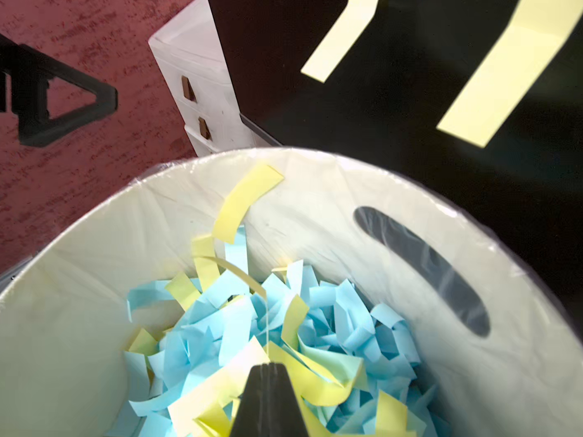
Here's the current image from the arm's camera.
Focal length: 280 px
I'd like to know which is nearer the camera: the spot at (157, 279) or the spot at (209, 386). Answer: The spot at (209, 386) is nearer the lens.
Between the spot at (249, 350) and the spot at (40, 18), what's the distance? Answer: They're about 23.2 in apart.
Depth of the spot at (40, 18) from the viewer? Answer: Depth: 16.4 in.
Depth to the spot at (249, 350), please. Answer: 7.2 in or so.
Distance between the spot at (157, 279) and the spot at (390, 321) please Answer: Around 7.3 in.
